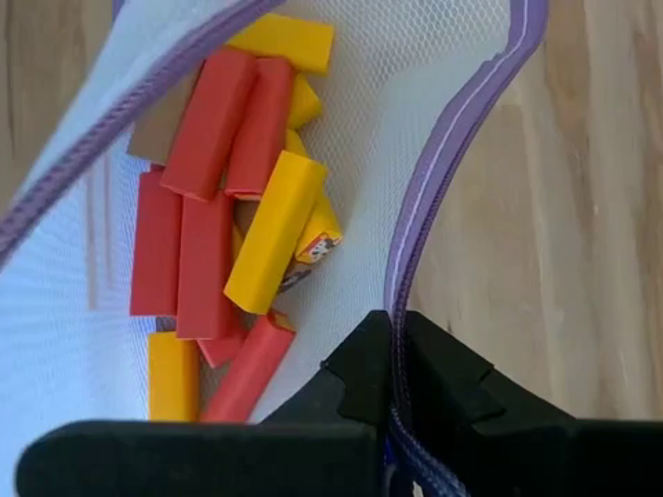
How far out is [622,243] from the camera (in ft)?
0.854

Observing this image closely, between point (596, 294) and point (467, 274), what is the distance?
0.078m

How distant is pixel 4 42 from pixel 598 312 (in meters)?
0.389

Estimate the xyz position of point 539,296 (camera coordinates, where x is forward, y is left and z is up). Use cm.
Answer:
(25.8, -12.3, -2.8)

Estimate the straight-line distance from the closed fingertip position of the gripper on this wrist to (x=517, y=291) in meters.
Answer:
0.178

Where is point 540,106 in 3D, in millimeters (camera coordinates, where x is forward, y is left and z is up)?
(268, -128, 86)

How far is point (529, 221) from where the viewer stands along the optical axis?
0.860ft

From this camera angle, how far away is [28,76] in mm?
271

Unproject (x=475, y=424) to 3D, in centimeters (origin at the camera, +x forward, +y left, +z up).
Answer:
(5.6, -1.8, -2.3)

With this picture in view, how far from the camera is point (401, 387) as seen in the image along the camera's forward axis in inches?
3.52

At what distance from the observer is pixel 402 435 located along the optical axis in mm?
83

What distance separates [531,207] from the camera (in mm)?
263

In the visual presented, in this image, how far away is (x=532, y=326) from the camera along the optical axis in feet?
0.843

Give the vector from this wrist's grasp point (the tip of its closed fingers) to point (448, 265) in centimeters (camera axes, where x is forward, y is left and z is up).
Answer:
(15.2, -5.5, 1.0)

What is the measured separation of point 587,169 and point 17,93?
34.4cm

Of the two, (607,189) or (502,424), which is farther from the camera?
(607,189)

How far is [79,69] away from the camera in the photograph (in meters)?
0.271

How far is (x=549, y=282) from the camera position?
259 mm

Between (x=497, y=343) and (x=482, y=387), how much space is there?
8.16 inches

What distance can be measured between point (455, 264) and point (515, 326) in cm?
5.1

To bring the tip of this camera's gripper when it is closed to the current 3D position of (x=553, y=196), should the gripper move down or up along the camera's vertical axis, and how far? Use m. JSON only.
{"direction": "up", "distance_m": 0.051}

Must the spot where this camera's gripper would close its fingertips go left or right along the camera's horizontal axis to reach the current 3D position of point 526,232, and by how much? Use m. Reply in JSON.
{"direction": "right", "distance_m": 0.102}

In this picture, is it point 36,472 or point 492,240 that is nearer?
point 36,472

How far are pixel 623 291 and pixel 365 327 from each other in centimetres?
23.6

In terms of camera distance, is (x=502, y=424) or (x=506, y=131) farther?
(x=506, y=131)
